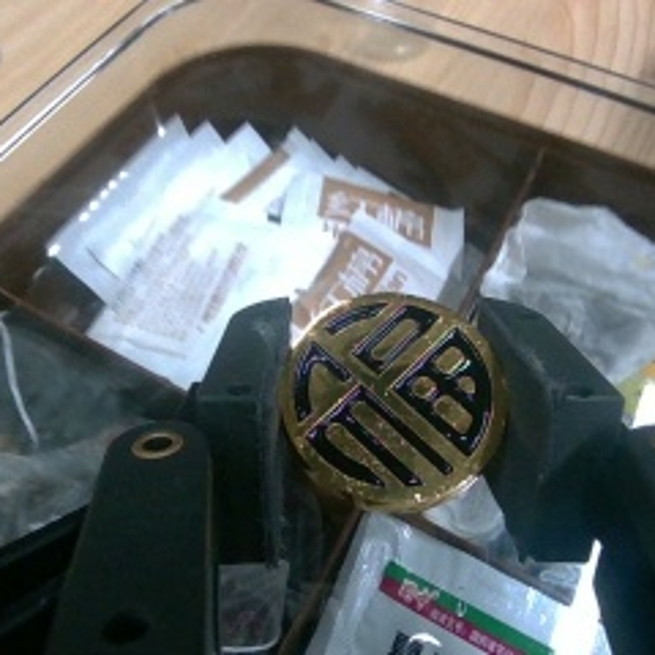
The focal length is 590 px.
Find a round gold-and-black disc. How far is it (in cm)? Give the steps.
Position in the image: (394, 402)
Opposite edges: (295, 346), (490, 456)
Size in the image = √((490 − 295)² + (456 − 346)²) = 224 px
True size ≈ 3.4 cm
Distance = focal length × true size / size in the image = 590 × 3.4 / 224 = 9.0 cm
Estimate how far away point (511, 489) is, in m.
0.086
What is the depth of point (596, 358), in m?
0.162
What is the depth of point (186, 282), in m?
0.195
